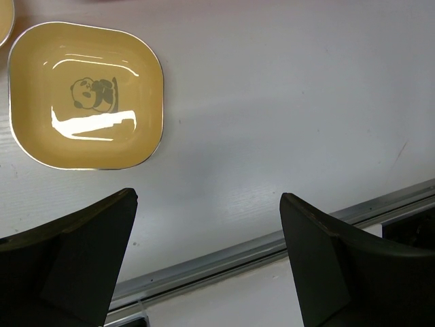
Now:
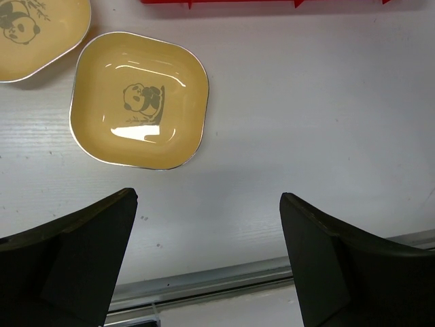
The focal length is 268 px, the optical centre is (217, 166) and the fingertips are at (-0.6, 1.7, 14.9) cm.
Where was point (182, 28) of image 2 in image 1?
[125, 10]
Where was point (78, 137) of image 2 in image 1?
[25, 146]
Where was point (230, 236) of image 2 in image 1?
[216, 216]
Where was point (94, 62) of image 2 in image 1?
[29, 59]
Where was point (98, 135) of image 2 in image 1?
[49, 140]
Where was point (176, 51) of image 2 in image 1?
[121, 38]
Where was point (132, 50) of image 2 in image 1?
[71, 42]
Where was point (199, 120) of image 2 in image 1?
[158, 111]
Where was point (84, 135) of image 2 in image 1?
[33, 143]
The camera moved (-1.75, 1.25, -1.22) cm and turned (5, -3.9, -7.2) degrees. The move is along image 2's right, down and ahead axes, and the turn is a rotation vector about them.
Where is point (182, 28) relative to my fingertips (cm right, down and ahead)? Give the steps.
In image 1: (125, 10)
Lens distortion: small
With the camera's turn undone = (125, 10) rotated by (-5, 3.9, 7.2) degrees = (166, 34)
Disparity in x = 166 - 182 = -16 px
Pixels from centre = 166 - 217 = -51 px
Depth = (focal length * move right - pixels from centre * move ahead) / disparity = (268 * (-1.75) - (-51) * (-1.22)) / (-16) = (-469 - 62.22) / (-16) = -531.22 / (-16) = 33.2 cm
Right of the camera = (x - centre x) * depth / focal length = (182 - 217) * 33.2 / 268 = -4.3 cm
Down from the camera = (y - centre y) * depth / focal length = (28 - 166) * 33.2 / 268 = -17.1 cm
Offset = (right, down, depth) - fingertips = (-4.3, -17.1, 33.2) - (-0.6, 1.7, 14.9) = (-3.7, -18.8, 18.3) cm
Would the fingertips close on that exact spot? no
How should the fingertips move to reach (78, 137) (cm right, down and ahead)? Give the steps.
In image 1: (25, 146)
Lens distortion: small
With the camera's turn undone = (25, 146) rotated by (-5, 3.9, 7.2) degrees = (55, 148)
Disparity in x = 55 - 78 = -23 px
Pixels from centre = 55 - 217 = -162 px
Depth = (focal length * move right - pixels from centre * move ahead) / disparity = (268 * (-1.75) - (-162) * (-1.22)) / (-23) = (-469 - 197.64) / (-23) = -666.64 / (-23) = 29.0 cm
Right of the camera: about -15.2 cm
Down from the camera: about -3.1 cm
Offset = (right, down, depth) - fingertips = (-15.2, -3.1, 29.0) - (-0.6, 1.7, 14.9) = (-14.6, -4.8, 14.1) cm
Would the fingertips close on that exact spot? no
